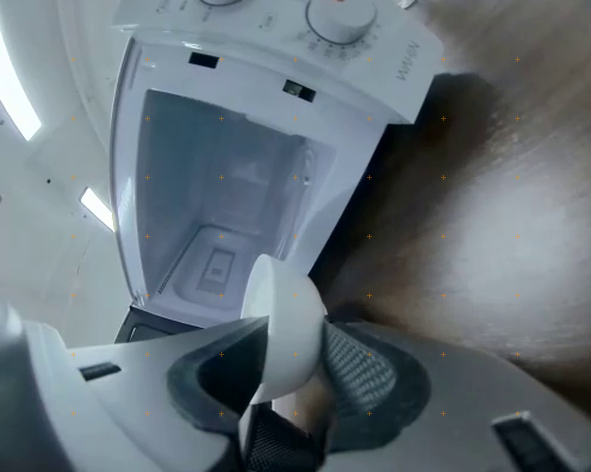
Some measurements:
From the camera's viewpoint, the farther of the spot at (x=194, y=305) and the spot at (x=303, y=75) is the spot at (x=194, y=305).
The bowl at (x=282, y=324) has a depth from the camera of 98 mm.
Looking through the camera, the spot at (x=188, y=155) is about 246 mm away.
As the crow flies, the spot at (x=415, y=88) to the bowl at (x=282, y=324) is 178 mm.
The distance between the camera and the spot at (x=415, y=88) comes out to 89 mm.
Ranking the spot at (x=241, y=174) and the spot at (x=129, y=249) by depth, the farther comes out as the spot at (x=241, y=174).
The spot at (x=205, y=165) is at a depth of 343 mm.
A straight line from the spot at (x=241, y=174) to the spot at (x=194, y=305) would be 291 mm long.
